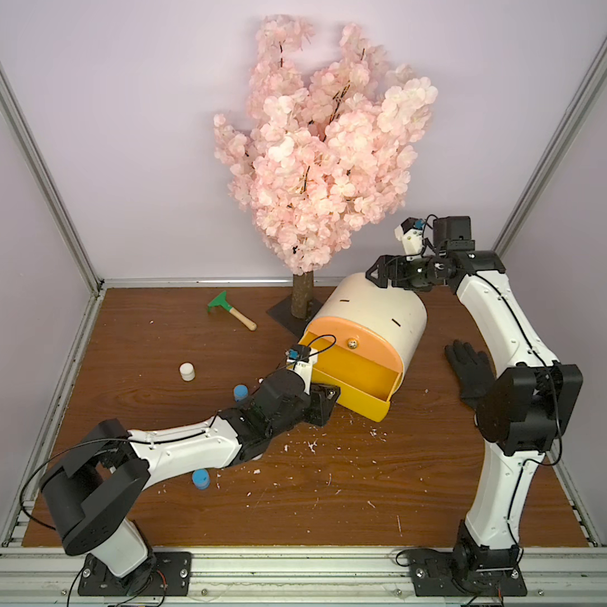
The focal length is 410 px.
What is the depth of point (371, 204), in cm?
69.0
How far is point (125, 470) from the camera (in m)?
0.448
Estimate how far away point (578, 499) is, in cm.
87.8
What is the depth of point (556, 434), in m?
0.551
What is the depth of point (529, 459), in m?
0.572
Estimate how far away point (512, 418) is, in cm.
53.4
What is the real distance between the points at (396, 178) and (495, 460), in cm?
49.8
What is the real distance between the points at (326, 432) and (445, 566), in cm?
32.8
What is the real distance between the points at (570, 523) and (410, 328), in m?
0.505
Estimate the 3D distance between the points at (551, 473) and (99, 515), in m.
0.914
